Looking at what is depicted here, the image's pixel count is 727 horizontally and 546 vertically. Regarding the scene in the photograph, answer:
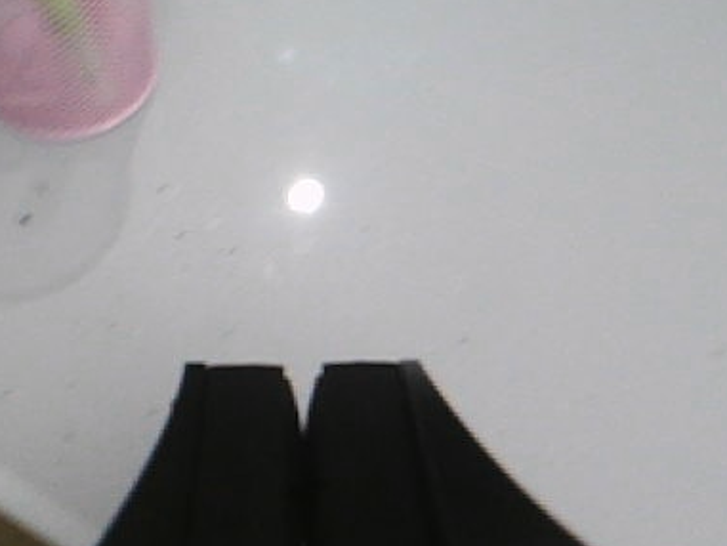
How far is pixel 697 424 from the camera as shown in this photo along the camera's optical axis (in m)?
0.372

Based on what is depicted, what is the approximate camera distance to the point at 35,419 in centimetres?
34.4

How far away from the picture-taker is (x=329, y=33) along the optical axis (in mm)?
448

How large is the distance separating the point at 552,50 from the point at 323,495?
0.395m

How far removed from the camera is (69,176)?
0.394 metres

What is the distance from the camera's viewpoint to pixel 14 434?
13.39 inches

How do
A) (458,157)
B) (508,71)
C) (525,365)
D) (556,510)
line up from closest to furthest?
(556,510), (525,365), (458,157), (508,71)

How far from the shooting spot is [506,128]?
1.413 feet

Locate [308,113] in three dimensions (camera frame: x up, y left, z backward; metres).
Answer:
(0.073, 0.025, -0.423)

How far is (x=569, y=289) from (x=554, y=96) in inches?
3.99

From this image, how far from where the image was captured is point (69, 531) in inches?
12.87

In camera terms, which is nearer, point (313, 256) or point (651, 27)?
point (313, 256)

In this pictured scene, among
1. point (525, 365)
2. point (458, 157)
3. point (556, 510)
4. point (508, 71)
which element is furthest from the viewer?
point (508, 71)

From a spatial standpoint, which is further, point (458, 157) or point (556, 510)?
point (458, 157)

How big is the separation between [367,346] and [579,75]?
0.178 meters

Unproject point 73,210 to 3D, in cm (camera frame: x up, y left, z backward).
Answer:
(2.6, 12.2, -38.7)

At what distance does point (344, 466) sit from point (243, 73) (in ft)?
1.162

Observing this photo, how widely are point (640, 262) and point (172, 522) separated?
0.343 metres

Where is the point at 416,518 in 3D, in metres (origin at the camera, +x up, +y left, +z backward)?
(-0.023, -0.005, -0.093)

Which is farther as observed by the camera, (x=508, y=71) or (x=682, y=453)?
(x=508, y=71)

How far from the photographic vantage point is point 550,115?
437 mm

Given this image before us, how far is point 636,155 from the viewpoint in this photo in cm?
43.1

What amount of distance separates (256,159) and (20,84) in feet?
0.343
